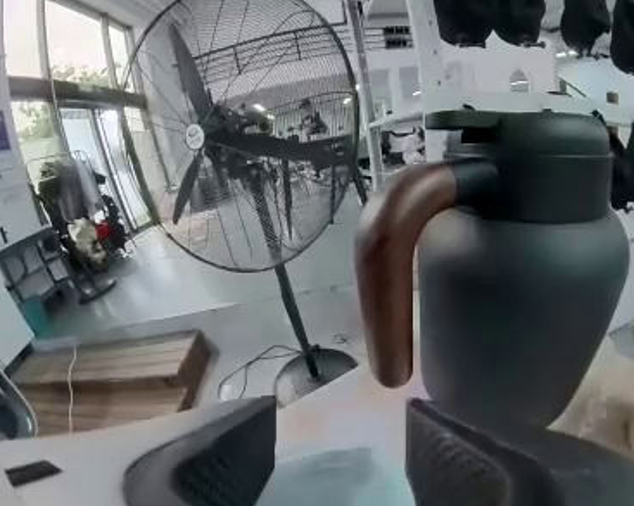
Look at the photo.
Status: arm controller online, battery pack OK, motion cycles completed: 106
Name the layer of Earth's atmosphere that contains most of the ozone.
Most of the ozone is found in the stratosphere.
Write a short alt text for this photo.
A gripper reaches toward a dark jug on a table, with a large pedestal fan standing behind it in a bright room.
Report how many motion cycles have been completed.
The arm has completed 106 motion cycles.
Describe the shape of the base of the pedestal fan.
The fan's base is a flat, round disc.
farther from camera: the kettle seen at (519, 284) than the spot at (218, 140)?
no
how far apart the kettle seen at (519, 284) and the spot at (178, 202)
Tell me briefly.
About 83.7 cm, straight-line.
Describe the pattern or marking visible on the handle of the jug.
Dark brown wood grain
